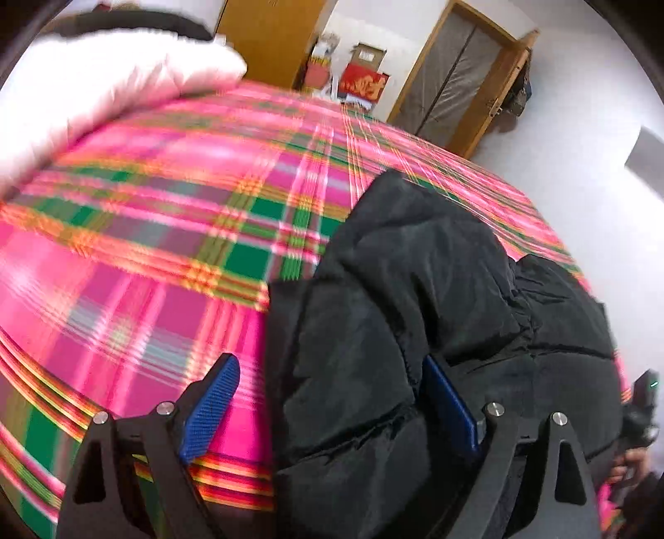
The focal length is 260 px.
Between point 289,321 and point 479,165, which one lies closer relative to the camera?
point 289,321

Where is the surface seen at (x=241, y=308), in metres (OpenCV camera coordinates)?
(-0.060, 0.017, 0.170)

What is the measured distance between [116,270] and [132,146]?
250 millimetres

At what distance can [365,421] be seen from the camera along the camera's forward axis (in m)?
0.099

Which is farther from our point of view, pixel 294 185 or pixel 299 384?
pixel 294 185

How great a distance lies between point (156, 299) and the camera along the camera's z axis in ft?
0.491

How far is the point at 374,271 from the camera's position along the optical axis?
0.460 ft

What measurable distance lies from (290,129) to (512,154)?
2.200 m

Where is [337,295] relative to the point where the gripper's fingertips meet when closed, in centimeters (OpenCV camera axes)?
(0.5, -2.9, 0.8)

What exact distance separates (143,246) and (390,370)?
0.204m

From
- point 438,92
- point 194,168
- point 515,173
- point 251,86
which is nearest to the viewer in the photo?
point 194,168

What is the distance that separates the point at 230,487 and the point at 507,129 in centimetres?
283.2

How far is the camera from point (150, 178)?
8.73 inches

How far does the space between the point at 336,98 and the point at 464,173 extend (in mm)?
1756

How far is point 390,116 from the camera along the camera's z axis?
214.1 centimetres

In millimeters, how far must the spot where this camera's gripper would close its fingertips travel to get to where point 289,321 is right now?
29

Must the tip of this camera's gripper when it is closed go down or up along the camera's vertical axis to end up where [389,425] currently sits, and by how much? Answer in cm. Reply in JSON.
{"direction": "down", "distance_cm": 3.0}

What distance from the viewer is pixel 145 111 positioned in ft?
1.162

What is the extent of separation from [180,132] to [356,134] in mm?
434

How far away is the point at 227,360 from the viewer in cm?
10.5

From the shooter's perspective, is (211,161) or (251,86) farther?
(251,86)

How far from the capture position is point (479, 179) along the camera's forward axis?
2.534ft

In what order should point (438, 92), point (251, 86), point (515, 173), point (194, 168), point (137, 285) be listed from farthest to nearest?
1. point (438, 92)
2. point (515, 173)
3. point (251, 86)
4. point (194, 168)
5. point (137, 285)

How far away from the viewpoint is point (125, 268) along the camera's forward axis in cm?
15.2

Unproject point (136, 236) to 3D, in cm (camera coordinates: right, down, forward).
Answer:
(-16.6, -4.1, 17.3)

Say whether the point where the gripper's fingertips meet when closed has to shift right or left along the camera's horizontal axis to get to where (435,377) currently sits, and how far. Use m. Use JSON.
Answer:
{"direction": "right", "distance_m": 0.047}

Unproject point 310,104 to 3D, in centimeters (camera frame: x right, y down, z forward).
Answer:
(-5.9, -61.1, 71.0)
